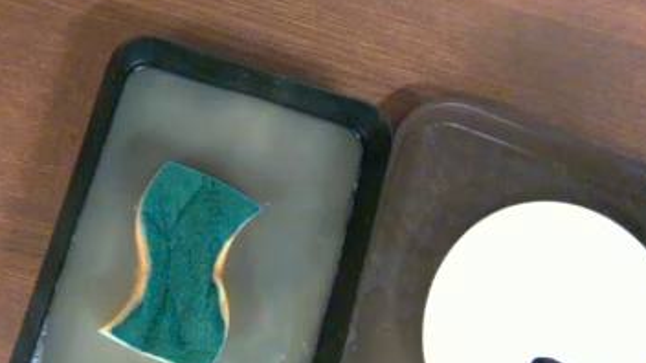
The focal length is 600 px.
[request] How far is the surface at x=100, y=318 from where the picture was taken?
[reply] ~360 millimeters
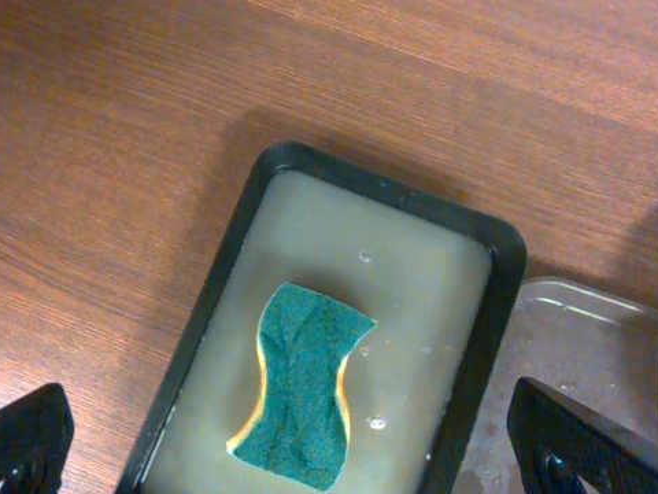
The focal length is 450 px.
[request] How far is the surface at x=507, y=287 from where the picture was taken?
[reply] ~309 millimeters
